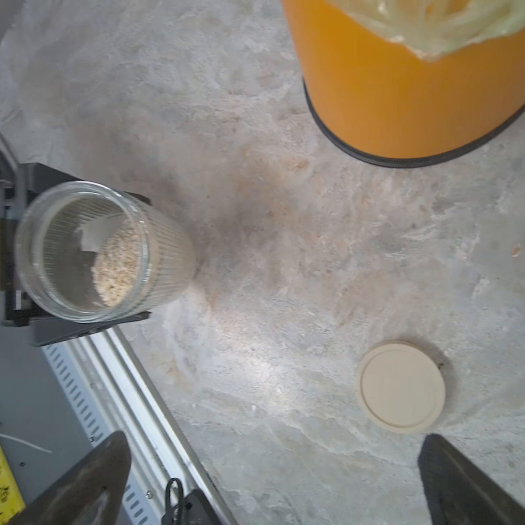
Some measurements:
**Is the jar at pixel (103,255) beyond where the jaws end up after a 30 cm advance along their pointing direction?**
No.

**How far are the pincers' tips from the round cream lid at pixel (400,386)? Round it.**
23 cm from the fingertips.

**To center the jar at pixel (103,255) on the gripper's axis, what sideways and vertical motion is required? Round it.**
13 cm to the left and 0 cm up should do it.

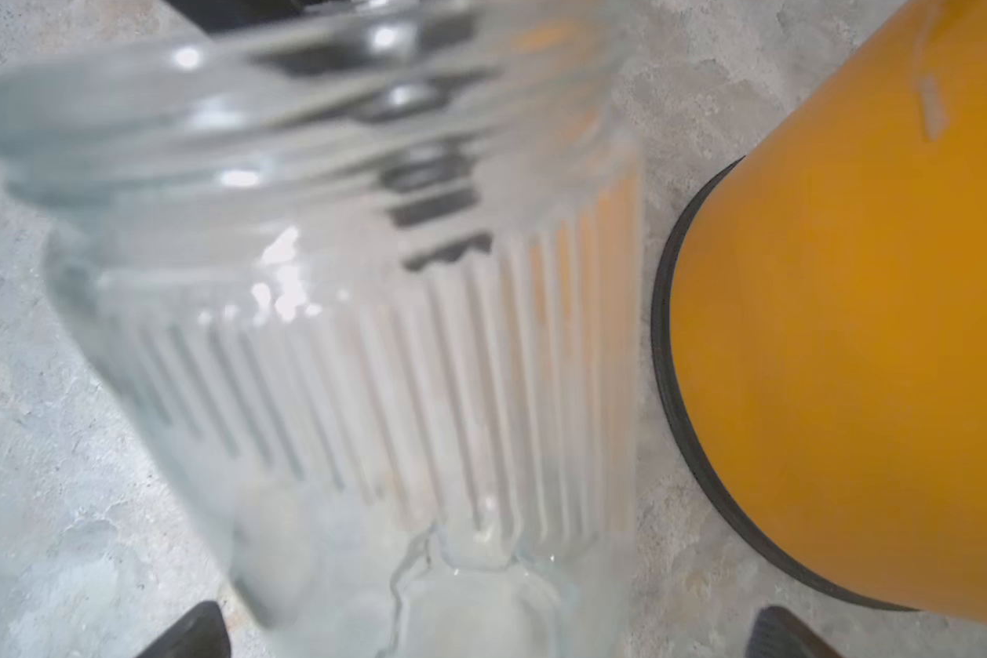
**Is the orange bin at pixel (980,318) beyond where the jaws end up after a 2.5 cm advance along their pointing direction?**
Yes.

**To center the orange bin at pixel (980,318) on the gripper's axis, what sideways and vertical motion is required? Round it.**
12 cm to the right and 3 cm up should do it.

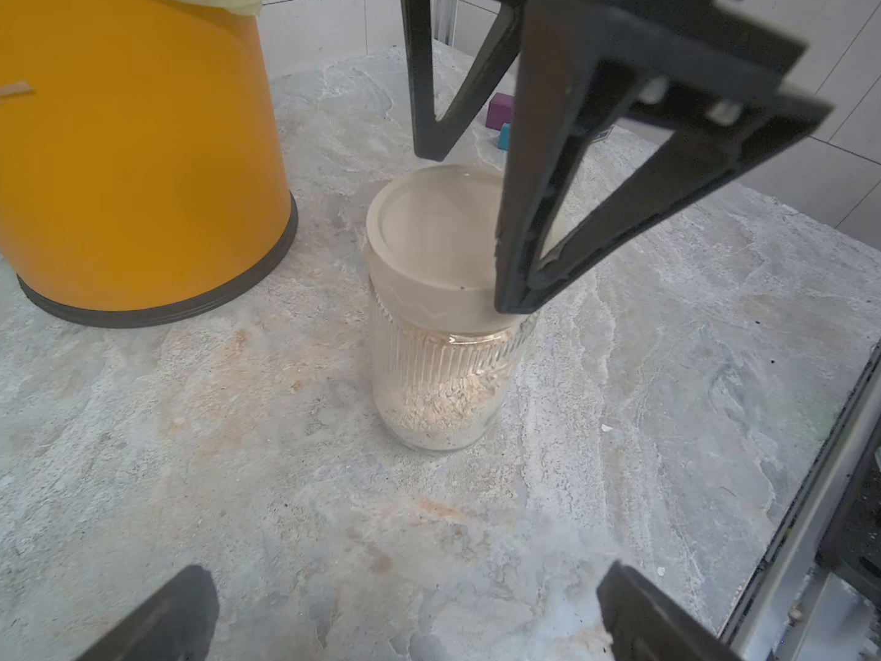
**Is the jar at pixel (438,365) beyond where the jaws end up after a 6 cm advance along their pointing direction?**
Yes.

